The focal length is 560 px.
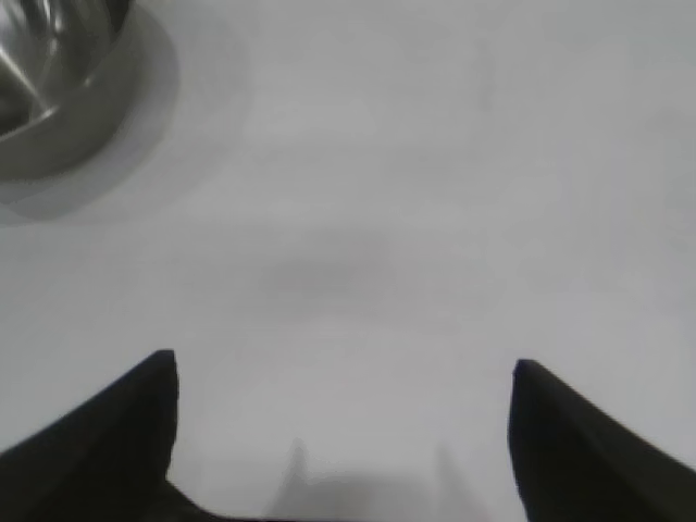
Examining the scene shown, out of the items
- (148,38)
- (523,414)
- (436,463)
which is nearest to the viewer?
(523,414)

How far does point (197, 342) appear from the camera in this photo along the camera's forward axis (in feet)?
1.006

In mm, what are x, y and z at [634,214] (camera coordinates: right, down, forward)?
(164, -20, 326)

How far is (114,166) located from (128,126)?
30mm

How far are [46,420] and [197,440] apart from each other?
80mm

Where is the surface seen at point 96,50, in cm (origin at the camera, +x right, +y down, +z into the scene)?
(-17.0, -13.2, 37.4)

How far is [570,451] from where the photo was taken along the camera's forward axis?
0.095 metres

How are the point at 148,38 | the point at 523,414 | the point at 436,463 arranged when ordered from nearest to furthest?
the point at 523,414 < the point at 436,463 < the point at 148,38

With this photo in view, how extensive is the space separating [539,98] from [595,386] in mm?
182

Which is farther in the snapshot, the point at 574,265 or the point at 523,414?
the point at 574,265

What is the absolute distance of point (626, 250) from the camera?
31.7 centimetres

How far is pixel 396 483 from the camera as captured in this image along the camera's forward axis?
27.4 cm

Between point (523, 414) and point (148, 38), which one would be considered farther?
point (148, 38)

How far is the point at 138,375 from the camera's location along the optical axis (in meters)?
0.106

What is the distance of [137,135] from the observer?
0.362 meters

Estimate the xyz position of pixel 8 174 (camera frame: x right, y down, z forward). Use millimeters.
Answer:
(-196, -43, 322)

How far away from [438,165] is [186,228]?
0.158 m

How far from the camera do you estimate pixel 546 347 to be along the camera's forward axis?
0.297 m

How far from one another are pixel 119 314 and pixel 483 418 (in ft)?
0.670

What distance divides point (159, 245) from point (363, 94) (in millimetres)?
161

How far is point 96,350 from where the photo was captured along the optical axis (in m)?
0.305

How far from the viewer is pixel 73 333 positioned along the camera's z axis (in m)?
0.309

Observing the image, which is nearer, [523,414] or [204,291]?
[523,414]
